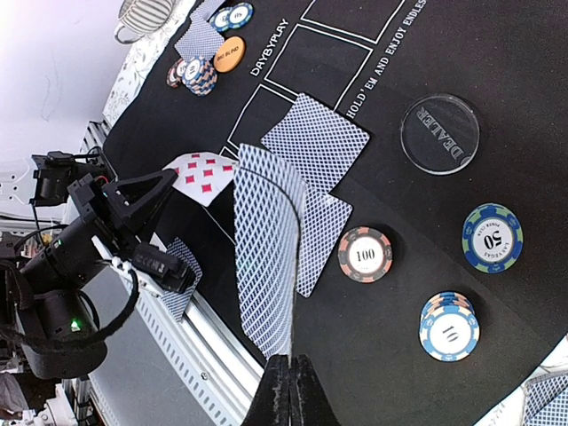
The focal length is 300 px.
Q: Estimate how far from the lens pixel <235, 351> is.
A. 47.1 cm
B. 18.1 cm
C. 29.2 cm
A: C
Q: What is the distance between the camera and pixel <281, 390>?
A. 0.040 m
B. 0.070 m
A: B
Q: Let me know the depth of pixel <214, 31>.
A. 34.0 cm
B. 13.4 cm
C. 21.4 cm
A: A
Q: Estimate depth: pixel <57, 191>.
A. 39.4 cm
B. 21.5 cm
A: A
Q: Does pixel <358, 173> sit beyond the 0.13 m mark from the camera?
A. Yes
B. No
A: A
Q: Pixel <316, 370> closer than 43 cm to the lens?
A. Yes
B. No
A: A
